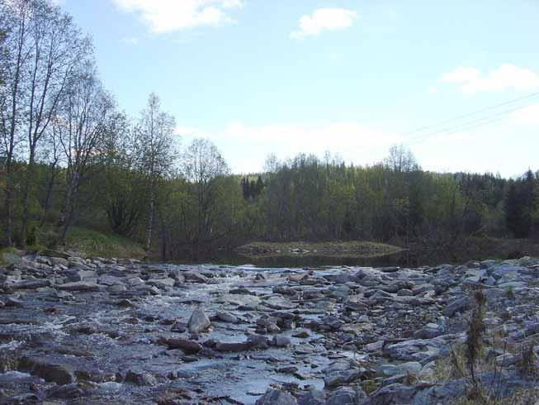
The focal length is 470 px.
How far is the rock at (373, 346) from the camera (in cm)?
953.9
